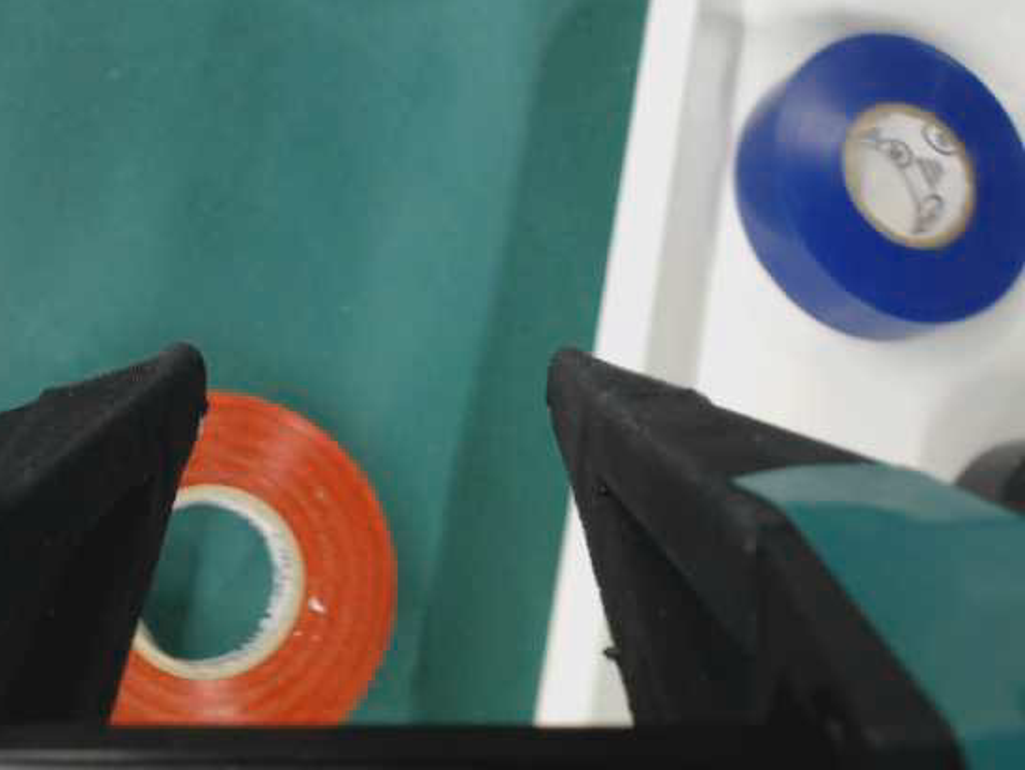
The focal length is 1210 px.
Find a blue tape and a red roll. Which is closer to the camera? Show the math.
Blue tape: pixel (865, 283), depth ≈ 28.6 cm
Red roll: pixel (260, 451), depth ≈ 24.3 cm
Comparison: 24.3 < 28.6
Answer: red roll
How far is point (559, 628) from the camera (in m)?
0.229
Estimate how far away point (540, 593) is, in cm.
27.0
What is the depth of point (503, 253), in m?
0.286
